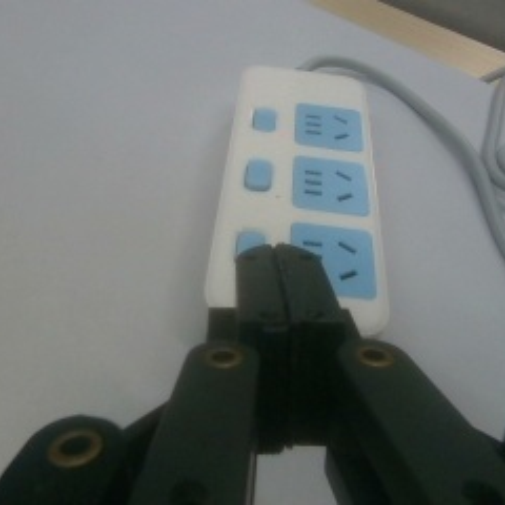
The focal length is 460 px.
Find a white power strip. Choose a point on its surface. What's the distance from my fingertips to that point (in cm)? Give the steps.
Where the fingertips would meet: at (269, 279), depth ≈ 11.2 cm
White power strip: at (299, 203), depth ≈ 20.3 cm
Forward = object depth - fingertip depth = 20.3 - 11.2 = 9.1 cm
Right of the fingertips ≈ 2.1 cm
Down from the fingertips ≈ -2.8 cm
Distance = √(forward² + right² + down²) = √(9.1² + 2.1² + (-2.8)²) = 9.7 cm
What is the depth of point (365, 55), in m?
0.336
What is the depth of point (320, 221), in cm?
19.7
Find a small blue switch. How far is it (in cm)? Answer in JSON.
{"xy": [259, 169], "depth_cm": 21.3}
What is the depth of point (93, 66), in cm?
30.2
